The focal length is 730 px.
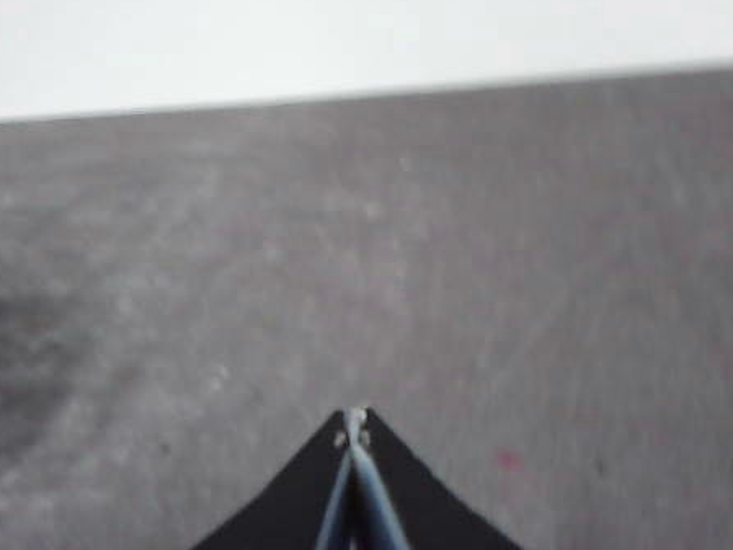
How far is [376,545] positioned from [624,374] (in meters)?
0.28

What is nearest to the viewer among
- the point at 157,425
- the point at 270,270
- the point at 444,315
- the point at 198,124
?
the point at 157,425

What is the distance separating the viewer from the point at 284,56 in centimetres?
77.9

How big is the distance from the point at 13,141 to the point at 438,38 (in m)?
0.46

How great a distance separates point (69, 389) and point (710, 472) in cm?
31.5

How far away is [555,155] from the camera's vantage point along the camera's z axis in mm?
572

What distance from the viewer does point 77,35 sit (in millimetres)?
796

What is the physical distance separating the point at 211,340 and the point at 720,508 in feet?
0.88

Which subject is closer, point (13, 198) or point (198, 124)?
point (13, 198)

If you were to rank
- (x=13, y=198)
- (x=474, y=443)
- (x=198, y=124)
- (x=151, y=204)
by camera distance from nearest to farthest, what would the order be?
(x=474, y=443) < (x=151, y=204) < (x=13, y=198) < (x=198, y=124)

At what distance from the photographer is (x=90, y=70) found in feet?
2.68

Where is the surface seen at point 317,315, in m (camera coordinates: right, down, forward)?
(-0.029, 0.024, 0.427)

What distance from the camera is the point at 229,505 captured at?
31.3 centimetres

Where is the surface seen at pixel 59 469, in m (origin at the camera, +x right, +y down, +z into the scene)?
(-0.145, 0.092, 0.344)

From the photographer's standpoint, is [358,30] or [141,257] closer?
[141,257]

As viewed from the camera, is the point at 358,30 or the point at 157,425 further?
the point at 358,30

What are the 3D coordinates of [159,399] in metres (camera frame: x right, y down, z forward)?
(-0.107, 0.064, 0.379)

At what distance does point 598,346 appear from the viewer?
0.37 m

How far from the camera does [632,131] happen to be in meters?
0.59

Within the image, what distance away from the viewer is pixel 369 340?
400mm

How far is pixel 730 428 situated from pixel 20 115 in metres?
0.82

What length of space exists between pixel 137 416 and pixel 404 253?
0.20m

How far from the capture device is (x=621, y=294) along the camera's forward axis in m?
0.41
